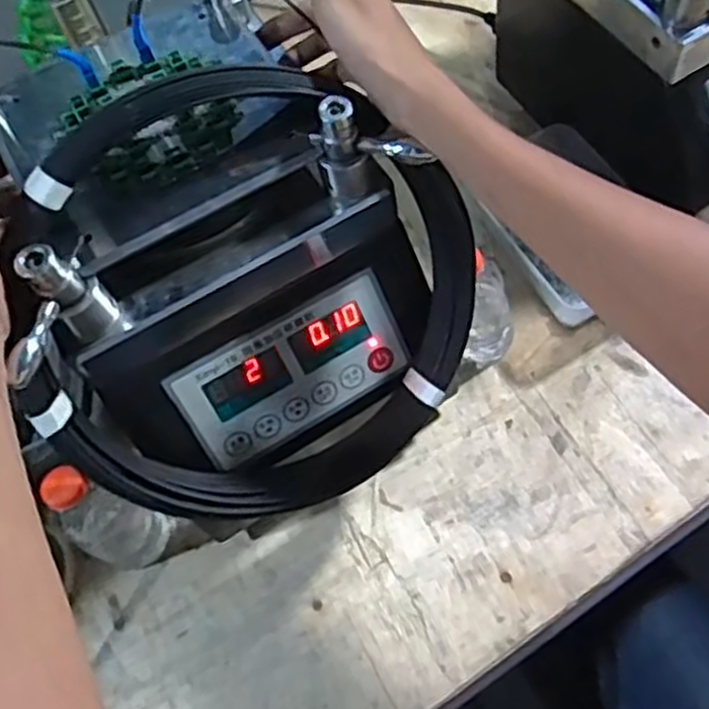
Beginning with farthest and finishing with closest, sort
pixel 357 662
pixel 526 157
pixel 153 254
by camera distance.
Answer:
pixel 357 662, pixel 153 254, pixel 526 157

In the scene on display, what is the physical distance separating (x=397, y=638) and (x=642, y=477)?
22.8 cm

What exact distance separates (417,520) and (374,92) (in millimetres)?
343

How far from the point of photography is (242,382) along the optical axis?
0.524m

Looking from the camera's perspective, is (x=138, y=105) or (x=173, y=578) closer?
(x=138, y=105)

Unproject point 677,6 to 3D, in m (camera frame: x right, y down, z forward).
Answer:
(0.225, -0.243, 0.499)

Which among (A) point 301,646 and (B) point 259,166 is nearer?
(B) point 259,166

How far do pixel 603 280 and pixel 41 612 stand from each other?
282 millimetres

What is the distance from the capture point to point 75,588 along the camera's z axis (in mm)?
657

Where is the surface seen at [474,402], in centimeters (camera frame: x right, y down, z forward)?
(10.4, 4.0, 66.2)

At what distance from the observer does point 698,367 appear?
0.343 m

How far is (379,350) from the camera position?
548 mm

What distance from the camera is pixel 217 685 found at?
60.3 centimetres

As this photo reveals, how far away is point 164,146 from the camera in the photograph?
46.5cm

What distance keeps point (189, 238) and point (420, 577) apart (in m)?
0.311

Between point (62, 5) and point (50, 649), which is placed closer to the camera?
point (50, 649)

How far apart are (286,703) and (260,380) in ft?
0.786

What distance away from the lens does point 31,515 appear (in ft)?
1.193

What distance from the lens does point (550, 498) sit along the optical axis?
619mm

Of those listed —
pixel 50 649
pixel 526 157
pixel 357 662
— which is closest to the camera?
pixel 50 649

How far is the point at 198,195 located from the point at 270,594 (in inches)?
12.59

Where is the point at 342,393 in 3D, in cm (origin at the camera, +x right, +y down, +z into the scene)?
(-0.7, 2.6, 55.1)

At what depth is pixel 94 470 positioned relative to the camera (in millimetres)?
477
